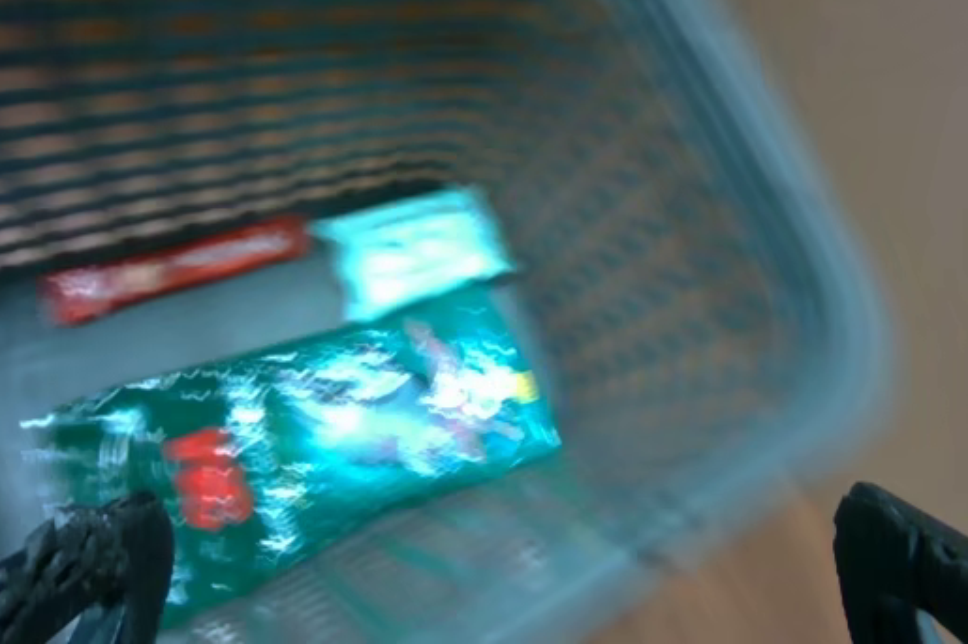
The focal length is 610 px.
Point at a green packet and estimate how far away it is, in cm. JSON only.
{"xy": [314, 430], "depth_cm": 38.7}
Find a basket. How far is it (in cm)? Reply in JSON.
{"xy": [164, 106], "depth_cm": 30.1}
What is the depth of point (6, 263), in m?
0.35
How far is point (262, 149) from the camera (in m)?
0.36
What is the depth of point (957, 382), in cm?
45.6
